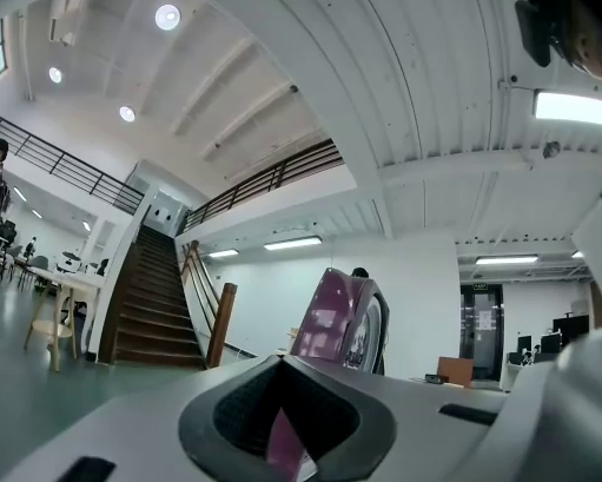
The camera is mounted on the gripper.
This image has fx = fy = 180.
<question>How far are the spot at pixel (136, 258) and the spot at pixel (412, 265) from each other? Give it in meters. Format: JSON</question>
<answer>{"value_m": 3.57}</answer>
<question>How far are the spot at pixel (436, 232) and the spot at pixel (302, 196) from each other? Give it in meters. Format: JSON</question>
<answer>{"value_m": 2.11}</answer>
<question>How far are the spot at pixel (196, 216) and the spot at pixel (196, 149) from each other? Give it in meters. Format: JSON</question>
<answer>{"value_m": 3.17}</answer>
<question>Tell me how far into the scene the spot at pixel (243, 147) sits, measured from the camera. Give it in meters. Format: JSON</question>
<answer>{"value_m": 6.01}</answer>
